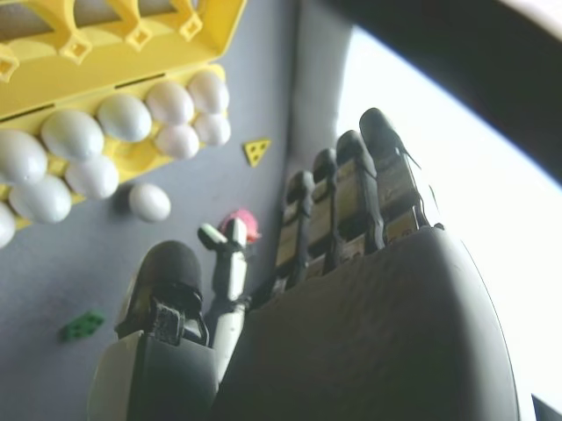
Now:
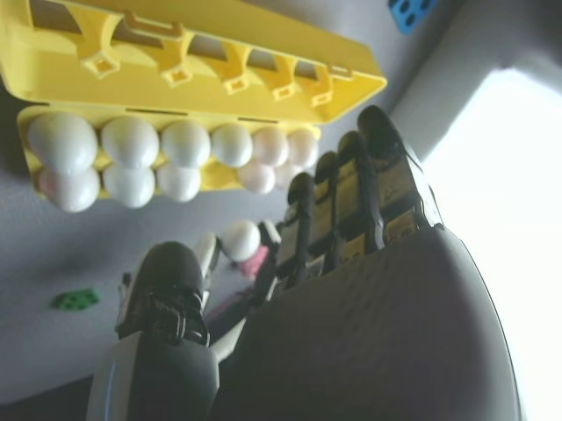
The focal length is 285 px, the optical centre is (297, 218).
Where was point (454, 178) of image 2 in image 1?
[387, 61]
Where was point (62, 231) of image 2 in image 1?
[20, 271]
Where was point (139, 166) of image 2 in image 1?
[31, 178]
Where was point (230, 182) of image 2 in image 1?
[155, 159]
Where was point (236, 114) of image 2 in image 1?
[110, 83]
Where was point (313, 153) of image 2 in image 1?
[223, 93]
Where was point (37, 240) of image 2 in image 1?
[2, 290]
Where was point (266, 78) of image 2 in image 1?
[118, 29]
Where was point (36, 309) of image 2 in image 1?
[48, 349]
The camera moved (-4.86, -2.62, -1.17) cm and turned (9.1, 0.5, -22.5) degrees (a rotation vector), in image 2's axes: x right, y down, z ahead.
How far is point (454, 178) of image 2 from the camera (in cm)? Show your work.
Same point in image 1: (387, 61)
Lens distortion: small
Without the rotation = (387, 61) rotated by (-9.1, -0.5, 22.5) degrees = (421, 157)
Shift in x = 421 - 454 = -33 px
Pixels from centre = 421 - 297 = 124 px
Depth = (focal length * move right - pixels from centre * move ahead) / shift = (285 * (-4.86) - 124 * (-1.17)) / (-33) = (-1385.1 - (-145.08)) / (-33) = -1240.02 / (-33) = 37.6 cm
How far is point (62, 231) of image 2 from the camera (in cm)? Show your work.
Same point in image 1: (20, 271)
Lens distortion: too large to triangulate
Depth by eye ~ 27.5 cm
